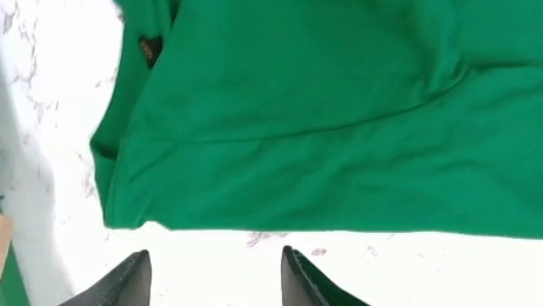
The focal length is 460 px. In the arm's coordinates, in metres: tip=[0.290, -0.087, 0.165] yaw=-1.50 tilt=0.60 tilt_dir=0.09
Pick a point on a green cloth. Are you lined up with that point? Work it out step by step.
Green cloth: pixel (360, 73)
Where the gripper would land if lowered vertically: (221, 166)
Gap right in the picture ≈ 0.083 m
Gap up in the picture ≈ 0.056 m
Picture right, in the arm's axes = (cos(yaw), sin(yaw)) = (cos(-1.50), sin(-1.50)) = (0.071, -0.997)
Picture up, in the arm's axes = (-sin(yaw), cos(yaw)) = (0.997, 0.071)
Move = gap right * picture right + gap up * picture up = 0.083 * (0.071, -0.997) + 0.056 * (0.997, 0.071) = (0.062, -0.079) m
Goal = tip + move = (0.290, -0.087) + (0.062, -0.079) = (0.352, -0.166) m
Length of the move = sqrt(0.062^2 + (-0.079)^2) = 0.100 m
Lined up (within 0.02 m)? 0.100 >= 0.02, so no
